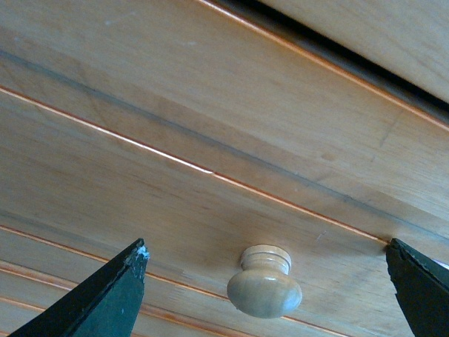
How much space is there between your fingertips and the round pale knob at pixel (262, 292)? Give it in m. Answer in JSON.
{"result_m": 0.014}
